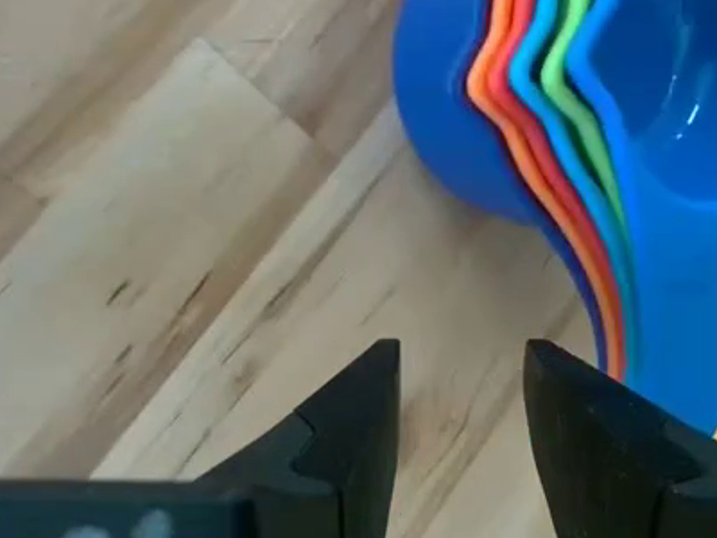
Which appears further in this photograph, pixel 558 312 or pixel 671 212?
pixel 558 312

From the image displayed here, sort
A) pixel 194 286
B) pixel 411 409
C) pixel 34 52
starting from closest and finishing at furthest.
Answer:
pixel 34 52 < pixel 194 286 < pixel 411 409

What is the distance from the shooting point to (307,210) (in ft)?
0.501

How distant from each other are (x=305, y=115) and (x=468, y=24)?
58 mm

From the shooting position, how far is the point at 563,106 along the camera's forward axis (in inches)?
3.56

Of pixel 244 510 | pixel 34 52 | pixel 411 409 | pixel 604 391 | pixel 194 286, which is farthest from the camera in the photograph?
pixel 411 409

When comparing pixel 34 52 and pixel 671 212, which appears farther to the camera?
pixel 34 52

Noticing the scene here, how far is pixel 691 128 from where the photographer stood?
0.373 feet

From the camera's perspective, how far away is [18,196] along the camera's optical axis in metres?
0.131

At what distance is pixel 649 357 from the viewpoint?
112mm

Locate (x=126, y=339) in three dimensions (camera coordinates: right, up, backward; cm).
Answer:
(-5.5, -1.7, -14.4)

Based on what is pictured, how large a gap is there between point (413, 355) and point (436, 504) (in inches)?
2.09

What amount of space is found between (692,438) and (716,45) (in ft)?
0.285

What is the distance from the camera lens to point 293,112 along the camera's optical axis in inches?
5.77

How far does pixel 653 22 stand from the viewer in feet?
0.364

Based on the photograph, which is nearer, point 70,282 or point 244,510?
point 244,510

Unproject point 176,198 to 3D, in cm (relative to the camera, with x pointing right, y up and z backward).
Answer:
(-4.2, 1.7, -14.1)

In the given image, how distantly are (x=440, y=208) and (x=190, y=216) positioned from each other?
0.067 metres

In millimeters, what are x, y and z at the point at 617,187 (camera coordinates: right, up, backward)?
(45, 14, -95)

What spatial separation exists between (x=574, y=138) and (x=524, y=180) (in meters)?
0.011

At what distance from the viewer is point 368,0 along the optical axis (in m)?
0.147

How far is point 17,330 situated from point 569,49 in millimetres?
128

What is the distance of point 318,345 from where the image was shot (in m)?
0.161
